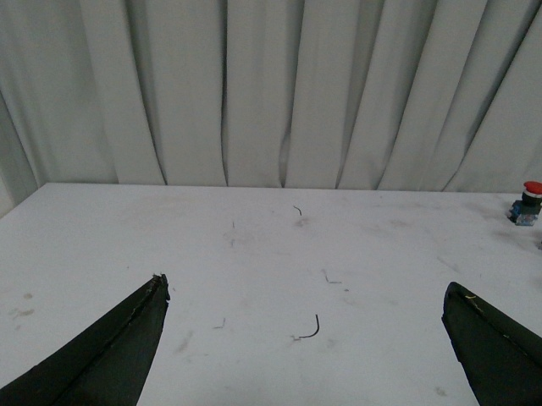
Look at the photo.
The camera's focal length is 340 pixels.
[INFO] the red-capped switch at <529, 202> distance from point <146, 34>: 70 centimetres
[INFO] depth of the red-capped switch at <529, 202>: 59 centimetres
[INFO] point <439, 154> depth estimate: 65 centimetres
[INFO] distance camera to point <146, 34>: 52 centimetres
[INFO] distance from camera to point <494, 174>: 68 centimetres
